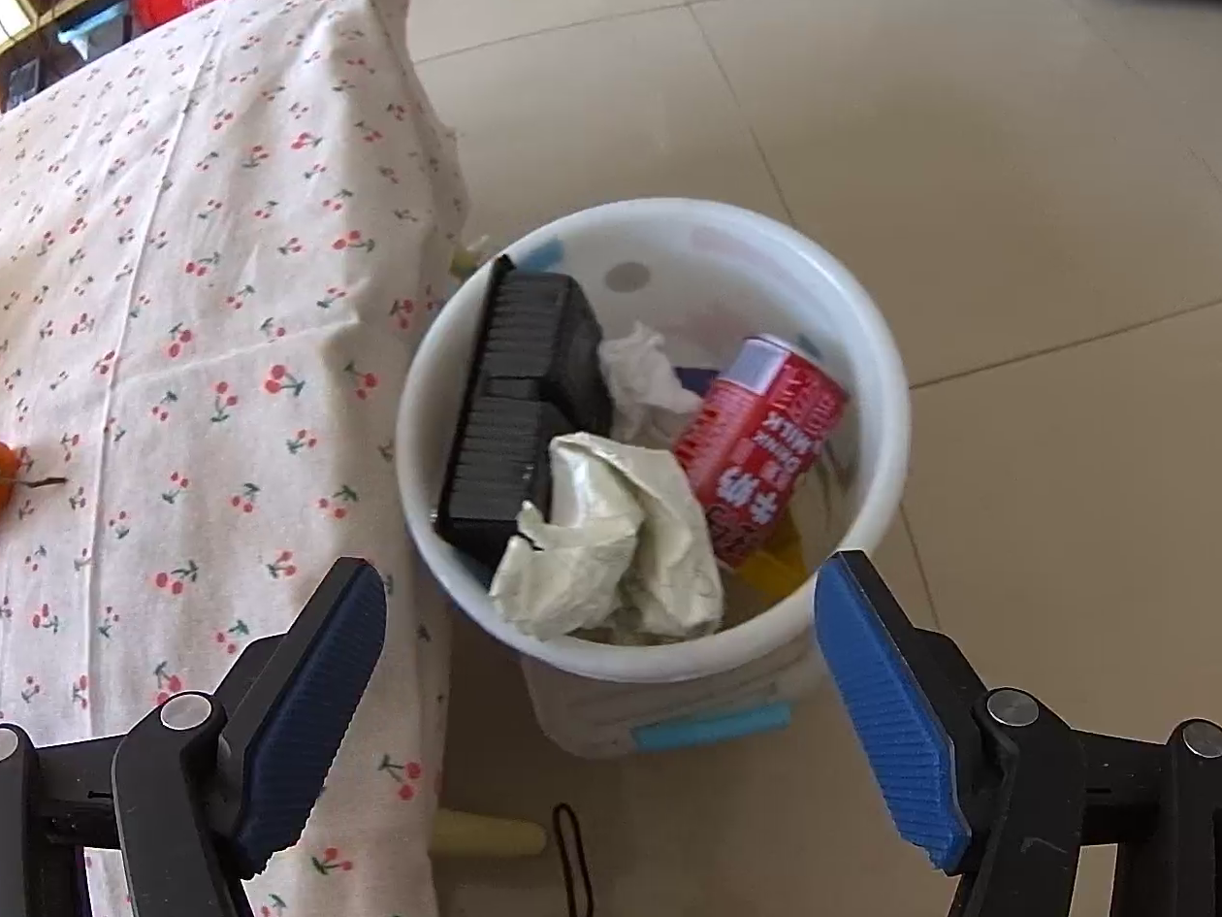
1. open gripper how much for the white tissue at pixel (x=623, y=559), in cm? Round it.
About 6 cm
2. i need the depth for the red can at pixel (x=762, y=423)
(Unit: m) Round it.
About 0.26 m
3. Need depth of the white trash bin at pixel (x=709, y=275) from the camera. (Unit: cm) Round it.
About 31 cm
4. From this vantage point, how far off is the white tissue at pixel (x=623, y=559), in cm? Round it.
About 21 cm
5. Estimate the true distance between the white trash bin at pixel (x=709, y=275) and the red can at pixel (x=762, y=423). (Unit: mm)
About 83 mm
